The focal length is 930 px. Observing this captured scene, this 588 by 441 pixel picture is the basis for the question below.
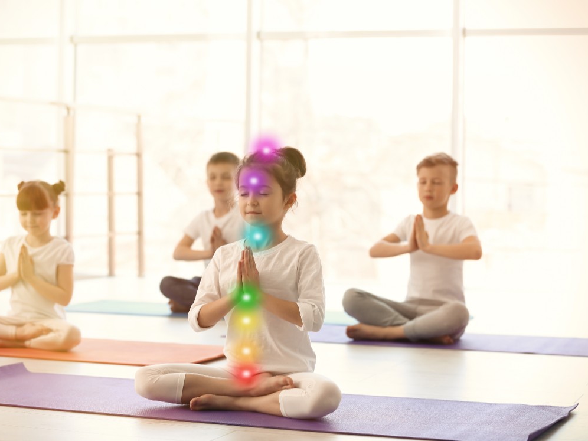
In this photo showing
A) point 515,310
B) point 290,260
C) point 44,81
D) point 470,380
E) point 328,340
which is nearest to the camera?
point 290,260

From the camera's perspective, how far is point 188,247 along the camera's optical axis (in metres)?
4.23

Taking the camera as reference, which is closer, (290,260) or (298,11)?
(290,260)

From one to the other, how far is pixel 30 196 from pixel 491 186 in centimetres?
378

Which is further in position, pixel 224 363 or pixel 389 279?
pixel 389 279

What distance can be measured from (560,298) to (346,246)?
7.77 feet

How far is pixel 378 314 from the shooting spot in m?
3.58

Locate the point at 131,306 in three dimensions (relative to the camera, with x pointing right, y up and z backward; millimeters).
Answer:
(-803, -422, -4573)

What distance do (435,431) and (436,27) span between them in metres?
4.41

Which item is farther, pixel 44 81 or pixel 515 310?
pixel 44 81

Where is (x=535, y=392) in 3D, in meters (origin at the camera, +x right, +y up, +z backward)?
(0.67, -0.48, -2.57)

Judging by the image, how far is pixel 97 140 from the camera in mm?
7212

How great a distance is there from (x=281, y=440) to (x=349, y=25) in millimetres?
4950

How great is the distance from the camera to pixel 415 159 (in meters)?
6.92

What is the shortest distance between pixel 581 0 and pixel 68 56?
3.58 m

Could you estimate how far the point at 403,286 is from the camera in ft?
19.2

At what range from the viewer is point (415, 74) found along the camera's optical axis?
20.8ft

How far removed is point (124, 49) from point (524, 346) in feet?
15.0

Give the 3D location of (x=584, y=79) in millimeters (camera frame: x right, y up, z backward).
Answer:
(1782, 863, -5712)

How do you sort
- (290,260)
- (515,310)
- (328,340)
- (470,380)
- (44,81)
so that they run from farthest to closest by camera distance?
(44,81) → (515,310) → (328,340) → (470,380) → (290,260)

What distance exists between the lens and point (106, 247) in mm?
8082

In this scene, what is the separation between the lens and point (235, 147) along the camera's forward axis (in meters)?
6.64

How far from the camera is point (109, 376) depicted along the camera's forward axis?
271 cm
